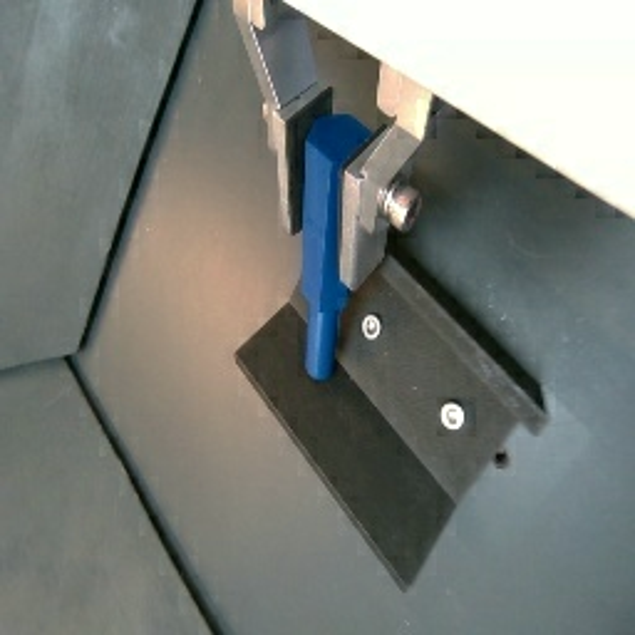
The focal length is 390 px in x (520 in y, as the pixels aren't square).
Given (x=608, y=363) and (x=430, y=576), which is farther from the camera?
(x=430, y=576)

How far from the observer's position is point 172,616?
10.61 inches

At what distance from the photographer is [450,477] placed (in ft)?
0.62

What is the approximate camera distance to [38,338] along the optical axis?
12.53 inches

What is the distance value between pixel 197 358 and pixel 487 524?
0.19m

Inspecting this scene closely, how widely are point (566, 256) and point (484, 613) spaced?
0.13 m

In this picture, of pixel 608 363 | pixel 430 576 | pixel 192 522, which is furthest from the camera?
pixel 192 522

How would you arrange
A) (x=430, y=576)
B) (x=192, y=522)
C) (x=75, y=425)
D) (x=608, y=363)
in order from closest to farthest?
1. (x=608, y=363)
2. (x=430, y=576)
3. (x=192, y=522)
4. (x=75, y=425)

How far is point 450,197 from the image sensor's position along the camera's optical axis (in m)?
0.19

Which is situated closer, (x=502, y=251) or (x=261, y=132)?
(x=502, y=251)

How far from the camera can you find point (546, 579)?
17.6 centimetres

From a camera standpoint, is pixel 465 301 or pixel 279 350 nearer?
pixel 465 301

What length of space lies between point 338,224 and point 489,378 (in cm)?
6.9

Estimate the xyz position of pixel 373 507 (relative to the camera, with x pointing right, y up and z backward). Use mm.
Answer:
(29, -67, -181)

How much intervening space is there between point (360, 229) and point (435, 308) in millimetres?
45

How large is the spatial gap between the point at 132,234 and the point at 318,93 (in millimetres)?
222

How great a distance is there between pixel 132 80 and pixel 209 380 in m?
0.16

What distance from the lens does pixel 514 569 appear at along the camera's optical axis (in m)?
0.18

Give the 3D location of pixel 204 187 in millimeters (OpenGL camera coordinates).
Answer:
(-72, 66, -263)

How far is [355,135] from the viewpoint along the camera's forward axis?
13.0 cm

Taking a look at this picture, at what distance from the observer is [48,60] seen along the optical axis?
0.823 ft

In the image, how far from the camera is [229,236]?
10.02 inches

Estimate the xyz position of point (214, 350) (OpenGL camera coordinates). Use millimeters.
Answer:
(-66, -17, -265)
